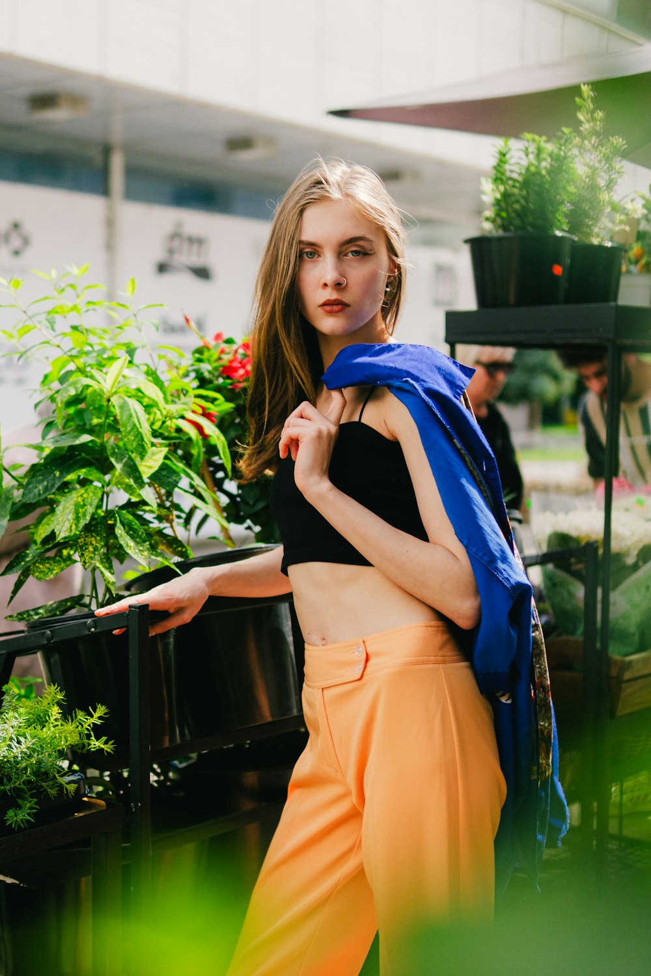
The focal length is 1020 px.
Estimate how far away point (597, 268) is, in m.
3.139
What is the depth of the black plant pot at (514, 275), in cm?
312.9
